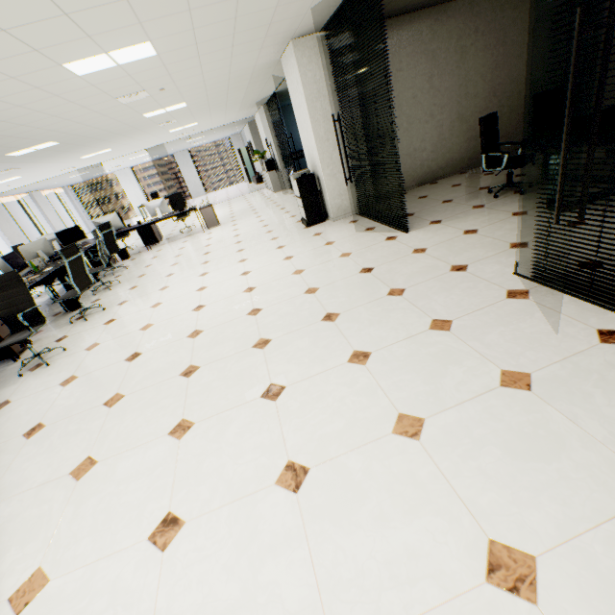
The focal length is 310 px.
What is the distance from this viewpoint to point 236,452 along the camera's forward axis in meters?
2.04

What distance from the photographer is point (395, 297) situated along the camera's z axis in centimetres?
317

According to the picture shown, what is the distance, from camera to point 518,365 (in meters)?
2.03

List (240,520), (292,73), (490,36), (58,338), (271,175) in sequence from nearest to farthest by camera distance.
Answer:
(240,520) → (58,338) → (292,73) → (490,36) → (271,175)

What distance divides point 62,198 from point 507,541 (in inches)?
1030

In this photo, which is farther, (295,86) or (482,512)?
(295,86)

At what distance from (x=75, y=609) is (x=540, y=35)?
33.8ft

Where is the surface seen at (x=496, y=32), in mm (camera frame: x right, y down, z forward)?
(3704, -5400, 6031)

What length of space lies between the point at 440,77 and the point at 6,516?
862cm

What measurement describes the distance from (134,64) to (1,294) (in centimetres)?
347

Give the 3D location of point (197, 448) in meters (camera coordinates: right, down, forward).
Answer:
(-0.77, 0.99, 2.16)

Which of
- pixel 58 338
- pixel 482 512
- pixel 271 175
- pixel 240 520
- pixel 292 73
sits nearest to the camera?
pixel 482 512

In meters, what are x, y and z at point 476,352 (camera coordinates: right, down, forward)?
(1.22, 0.32, 2.23)

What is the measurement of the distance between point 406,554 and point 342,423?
775 mm

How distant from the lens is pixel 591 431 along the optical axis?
1557 millimetres

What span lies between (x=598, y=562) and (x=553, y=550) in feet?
0.44

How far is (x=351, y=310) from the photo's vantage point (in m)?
3.18

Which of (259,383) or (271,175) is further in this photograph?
(271,175)

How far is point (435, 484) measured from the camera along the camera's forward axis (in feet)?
5.06

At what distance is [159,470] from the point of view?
6.85 ft

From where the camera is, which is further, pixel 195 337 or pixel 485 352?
pixel 195 337

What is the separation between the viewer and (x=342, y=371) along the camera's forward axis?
243 cm

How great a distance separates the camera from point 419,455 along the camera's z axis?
1689mm
